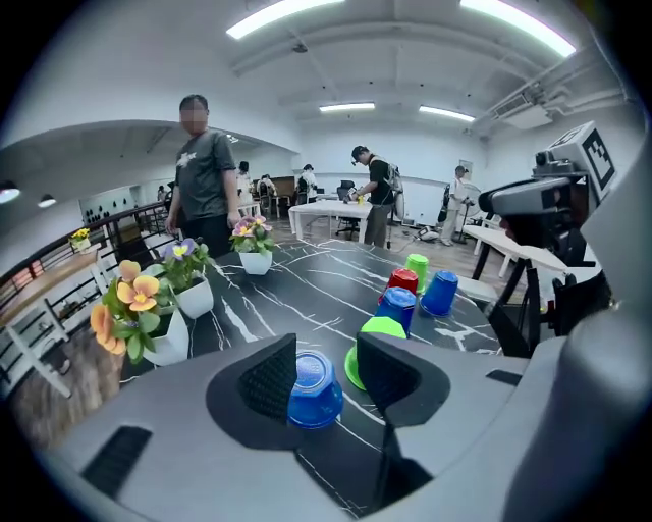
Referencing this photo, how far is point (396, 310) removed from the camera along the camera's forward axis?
0.645 feet

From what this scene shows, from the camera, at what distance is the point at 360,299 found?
1.056ft

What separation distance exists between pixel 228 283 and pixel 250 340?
0.195 meters

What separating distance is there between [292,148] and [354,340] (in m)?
5.035

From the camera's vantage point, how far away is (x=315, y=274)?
0.408 metres

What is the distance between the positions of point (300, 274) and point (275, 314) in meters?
0.148

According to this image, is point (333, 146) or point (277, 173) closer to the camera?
point (333, 146)

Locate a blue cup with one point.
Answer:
(314, 393)

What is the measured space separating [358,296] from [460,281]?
1411 millimetres

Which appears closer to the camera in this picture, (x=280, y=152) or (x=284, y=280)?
(x=284, y=280)

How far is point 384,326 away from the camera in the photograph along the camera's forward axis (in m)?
0.159

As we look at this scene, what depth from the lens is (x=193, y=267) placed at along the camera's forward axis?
208mm

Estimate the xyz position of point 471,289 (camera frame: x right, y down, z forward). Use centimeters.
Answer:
(121.4, 24.6, 102.8)

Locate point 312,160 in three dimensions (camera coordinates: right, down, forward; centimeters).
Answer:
(-49.4, -302.1, 418.5)

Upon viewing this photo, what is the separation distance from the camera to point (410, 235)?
3.430 metres

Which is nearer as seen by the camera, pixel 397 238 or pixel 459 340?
pixel 459 340

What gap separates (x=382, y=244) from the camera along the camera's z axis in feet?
7.909

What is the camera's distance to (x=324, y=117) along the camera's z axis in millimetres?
3544
